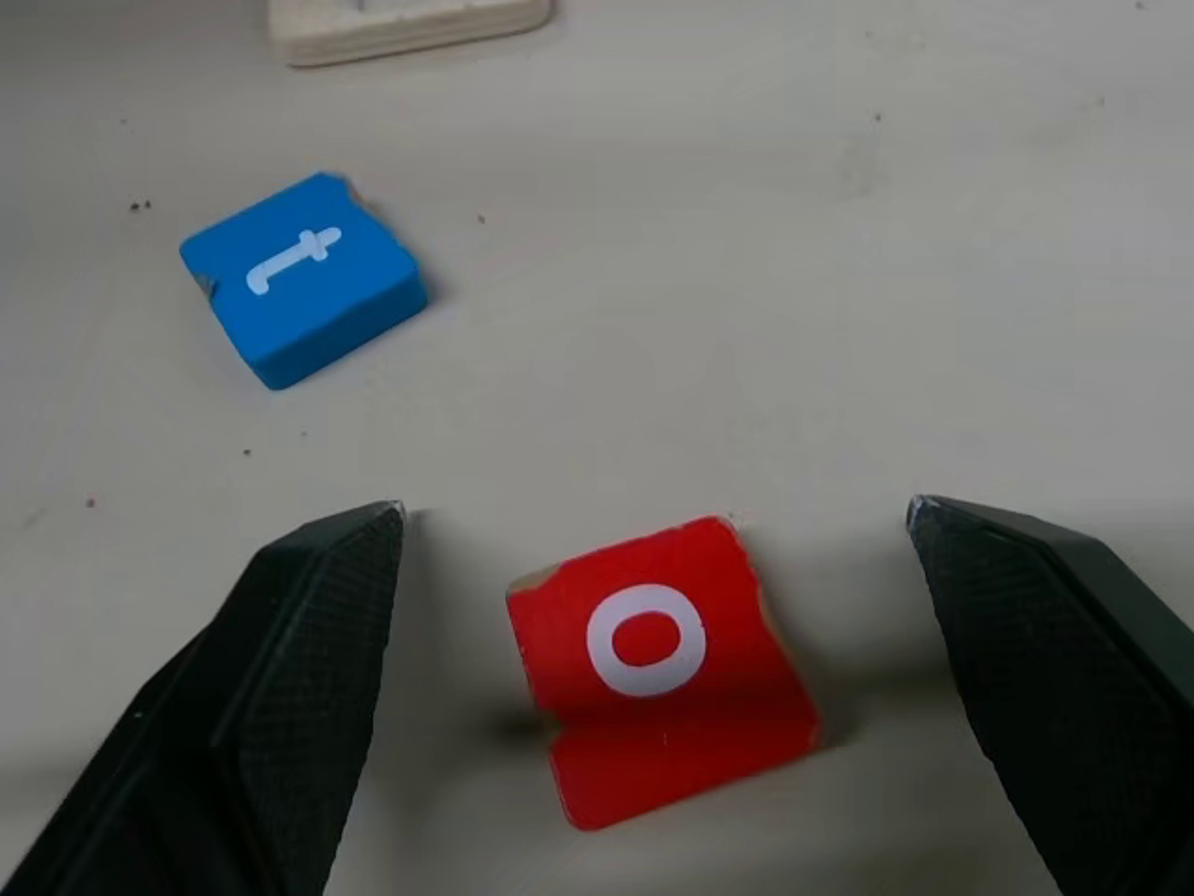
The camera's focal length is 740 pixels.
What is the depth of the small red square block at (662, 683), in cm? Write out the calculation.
Physical size ≈ 3.0 cm
Endpoints: (614, 545), (701, 791)
Size in pixels = √((701 − 614)² + (791 − 545)²) = 261 px
Depth = focal length × physical size ÷ size in pixels = 740 × 3.0 ÷ 261 = 8.5 cm
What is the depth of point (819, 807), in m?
0.08
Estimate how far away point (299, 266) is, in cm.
11.6
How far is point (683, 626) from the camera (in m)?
0.09
